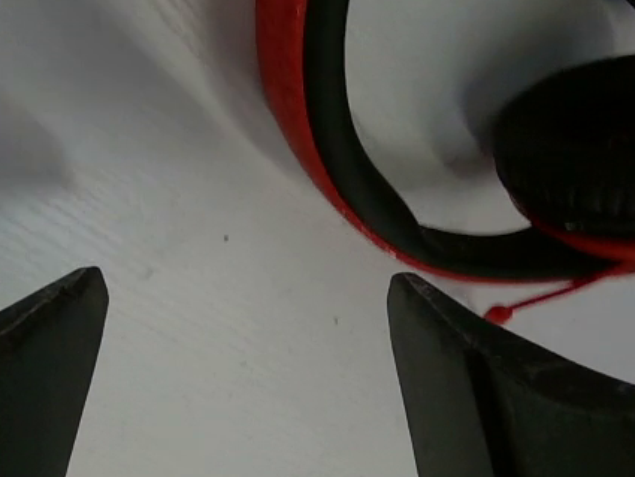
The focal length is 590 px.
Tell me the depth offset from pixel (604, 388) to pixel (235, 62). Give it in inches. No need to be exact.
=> 3
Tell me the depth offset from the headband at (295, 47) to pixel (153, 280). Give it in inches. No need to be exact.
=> 2
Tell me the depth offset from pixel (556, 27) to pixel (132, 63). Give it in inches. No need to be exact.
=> -3
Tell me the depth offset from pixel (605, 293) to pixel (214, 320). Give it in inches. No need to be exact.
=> -5
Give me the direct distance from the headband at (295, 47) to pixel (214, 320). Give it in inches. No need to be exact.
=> 4
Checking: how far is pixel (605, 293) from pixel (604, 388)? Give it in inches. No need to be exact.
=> 12
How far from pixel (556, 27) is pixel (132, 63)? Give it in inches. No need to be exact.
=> 6
